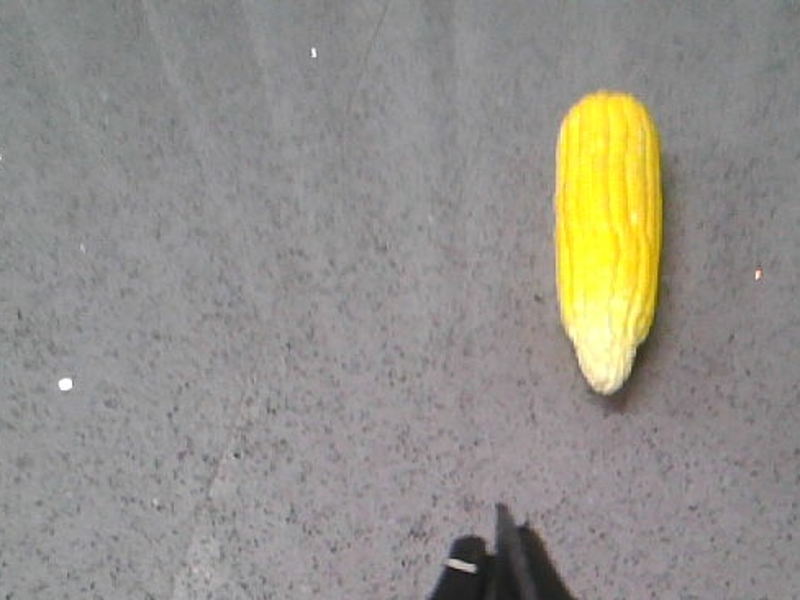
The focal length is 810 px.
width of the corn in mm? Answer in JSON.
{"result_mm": 46}

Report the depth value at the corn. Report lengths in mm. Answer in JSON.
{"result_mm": 380}

